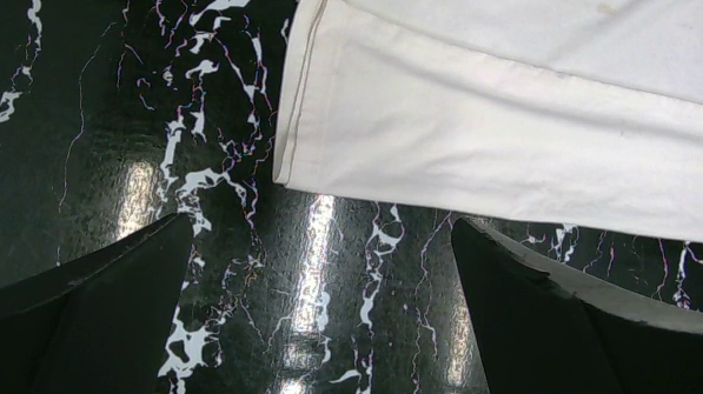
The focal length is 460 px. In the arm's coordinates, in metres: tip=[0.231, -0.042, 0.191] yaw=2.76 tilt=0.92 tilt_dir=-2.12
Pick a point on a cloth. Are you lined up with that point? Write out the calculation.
Cloth: pixel (495, 51)
Going straight down, the gripper lands at: (268, 204)
Gap right in the image ≈ 0.178 m
Gap up in the image ≈ 0.123 m
Image right, in the arm's axes = (cos(yaw), sin(yaw)) = (cos(2.76), sin(2.76)) = (-0.928, 0.372)
Image up, in the arm's axes = (-sin(yaw), cos(yaw)) = (-0.372, -0.928)
Move = gap right * image right + gap up * image up = 0.178 * (-0.928, 0.372) + 0.123 * (-0.372, -0.928) = (-0.211, -0.048) m
Goal = tip + move = (0.231, -0.042) + (-0.211, -0.048) = (0.020, -0.090) m
Distance to move = sqrt((-0.211)^2 + (-0.048)^2) = 0.216 m
Lined up (within 0.02 m)? 0.216 >= 0.02, so no
